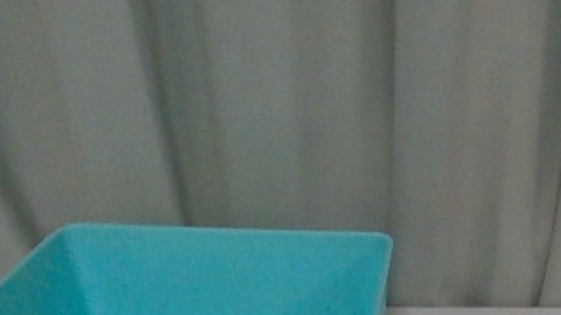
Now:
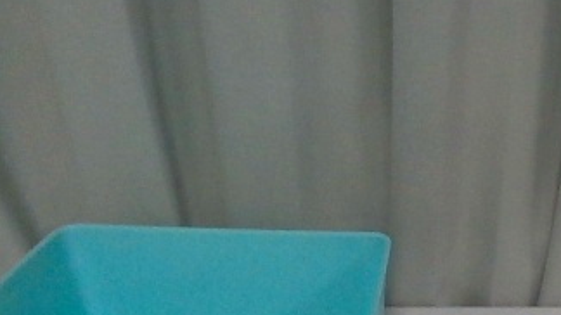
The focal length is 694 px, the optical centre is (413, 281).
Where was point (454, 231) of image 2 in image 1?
[455, 231]
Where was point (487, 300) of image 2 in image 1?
[488, 300]
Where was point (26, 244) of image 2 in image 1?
[29, 243]
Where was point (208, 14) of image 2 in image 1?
[211, 14]
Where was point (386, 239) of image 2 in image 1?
[389, 239]
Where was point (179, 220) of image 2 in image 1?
[181, 219]
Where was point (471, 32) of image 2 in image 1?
[474, 32]
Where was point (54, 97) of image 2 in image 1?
[56, 97]
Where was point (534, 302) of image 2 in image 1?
[535, 302]
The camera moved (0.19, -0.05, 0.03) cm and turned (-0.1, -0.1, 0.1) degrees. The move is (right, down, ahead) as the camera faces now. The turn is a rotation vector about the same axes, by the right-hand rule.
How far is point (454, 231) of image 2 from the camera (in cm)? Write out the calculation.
Match in image 1: (455, 231)
Lens distortion: small
Corrected for the turn = (455, 231) rotated by (0.1, 0.1, -0.1) degrees = (456, 230)
Shift in x = 456 − 454 = 2 px, too small to triangulate
Estimated depth ≈ 55.3 cm
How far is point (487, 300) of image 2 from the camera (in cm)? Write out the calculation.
Match in image 1: (488, 300)
Lens distortion: small
Corrected for the turn = (488, 300) rotated by (0.1, 0.1, -0.1) degrees = (489, 299)
Shift in x = 489 − 487 = 2 px, too small to triangulate
Estimated depth ≈ 59.6 cm
